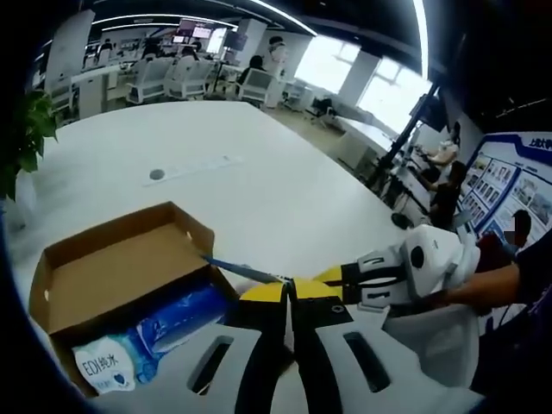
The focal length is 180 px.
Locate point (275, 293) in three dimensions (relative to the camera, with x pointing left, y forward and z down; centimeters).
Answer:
(0.4, 9.1, 5.1)

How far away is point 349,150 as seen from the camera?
8.391ft

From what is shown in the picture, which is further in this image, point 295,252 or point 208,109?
point 208,109

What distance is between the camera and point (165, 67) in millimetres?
1530

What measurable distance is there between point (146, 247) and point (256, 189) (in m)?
0.30

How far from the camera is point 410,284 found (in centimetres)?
14.8

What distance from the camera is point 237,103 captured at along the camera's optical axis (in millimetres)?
974

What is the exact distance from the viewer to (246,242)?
0.34m

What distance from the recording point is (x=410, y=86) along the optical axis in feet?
10.31

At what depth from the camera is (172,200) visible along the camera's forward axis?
0.34 metres

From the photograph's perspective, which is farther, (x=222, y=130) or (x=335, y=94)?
(x=335, y=94)

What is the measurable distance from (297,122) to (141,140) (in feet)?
12.18

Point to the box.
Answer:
(112, 276)

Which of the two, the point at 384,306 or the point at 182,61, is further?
the point at 182,61

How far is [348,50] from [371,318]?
590.3 centimetres

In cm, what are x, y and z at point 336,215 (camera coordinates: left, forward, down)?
(-15.3, 50.9, 4.2)

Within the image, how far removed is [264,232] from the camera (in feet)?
1.23

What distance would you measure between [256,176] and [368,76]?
518.6cm
